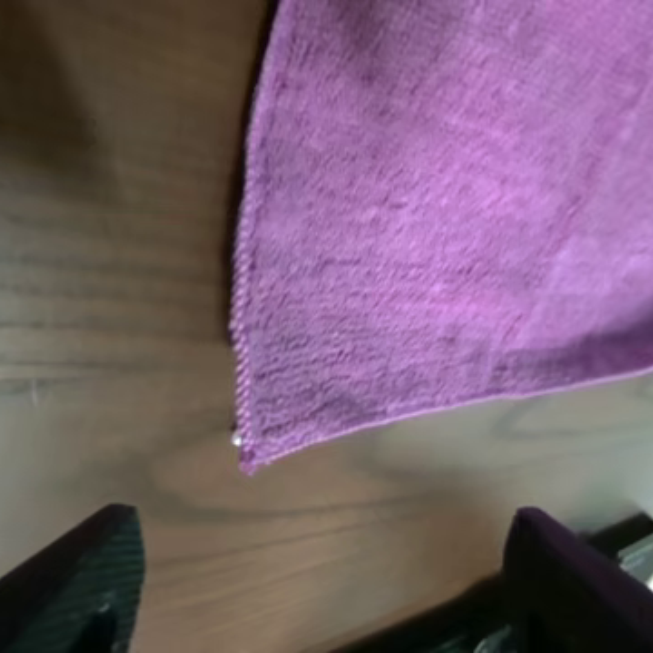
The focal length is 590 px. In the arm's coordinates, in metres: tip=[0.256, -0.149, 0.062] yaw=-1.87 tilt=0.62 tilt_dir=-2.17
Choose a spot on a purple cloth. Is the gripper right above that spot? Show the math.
Purple cloth: pixel (521, 153)
Where the gripper would land: (143, 315)
Gap right in the image ≈ 0.124 m
Gap up in the image ≈ 0.019 m
Image right, in the arm's axes = (cos(yaw), sin(yaw)) = (cos(-1.87), sin(-1.87)) = (-0.295, -0.956)
Image up, in the arm's axes = (-sin(yaw), cos(yaw)) = (0.956, -0.295)
Move = gap right × image right + gap up × image up = 0.124 × (-0.295, -0.956) + 0.019 × (0.956, -0.295) = (-0.018, -0.124) m
New position = tip + move = (0.256, -0.149) + (-0.018, -0.124) = (0.238, -0.273) m
Length of the move = √((-0.018)² + (-0.124)²) = 0.125 m
Lined up (within 0.02 m)? 0.125 ≥ 0.02, so no
